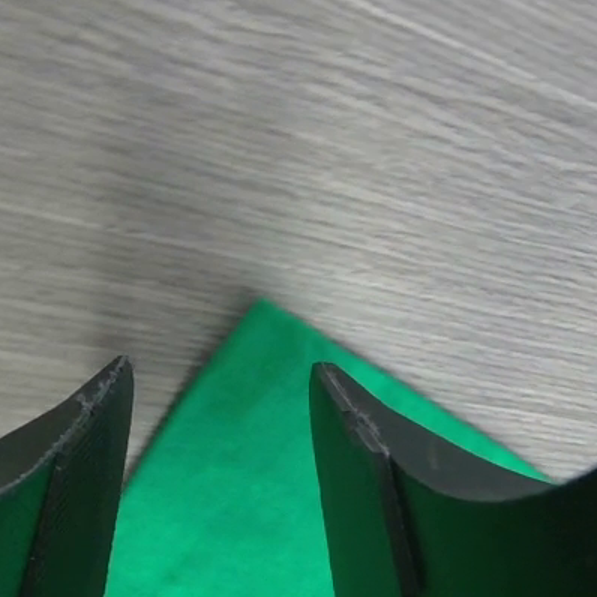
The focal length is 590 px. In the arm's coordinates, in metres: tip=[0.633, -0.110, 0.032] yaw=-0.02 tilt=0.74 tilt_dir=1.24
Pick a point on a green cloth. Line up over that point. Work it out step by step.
Green cloth: at (218, 563)
Spot straight below the gripper: (216, 358)
Error right in the picture ≈ 0.001 m
Error up in the picture ≈ -0.063 m
Picture right, in the arm's axes = (cos(yaw), sin(yaw)) = (cos(-0.02), sin(-0.02)) = (1.000, -0.020)
Picture up, in the arm's axes = (-sin(yaw), cos(yaw)) = (0.020, 1.000)
Move = error right * picture right + error up * picture up = 0.001 * (1.000, -0.020) + (-0.063) * (0.020, 1.000) = (0.000, -0.063) m
Target = tip + move = (0.633, -0.110) + (0.000, -0.063) = (0.633, -0.173) m
Distance to move = sqrt(0.000^2 + (-0.063)^2) = 0.063 m
Lined up to begin with (within 0.02 m)? 0.063 >= 0.02, so no
